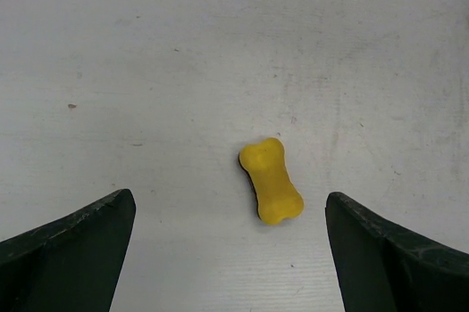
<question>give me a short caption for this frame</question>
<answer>Bone-shaped item between two black gripper fingers</answer>
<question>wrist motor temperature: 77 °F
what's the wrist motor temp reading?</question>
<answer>The wrist motor temperature reads 77 °F.</answer>
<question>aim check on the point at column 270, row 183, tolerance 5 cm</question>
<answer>no</answer>
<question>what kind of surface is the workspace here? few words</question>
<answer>Flat, whitish, lightly scuffed surface</answer>
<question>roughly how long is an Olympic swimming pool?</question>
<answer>An Olympic swimming pool is 50 metres long.</answer>
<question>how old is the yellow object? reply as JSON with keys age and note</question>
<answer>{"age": null, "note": "can't tell its age from a photo"}</answer>
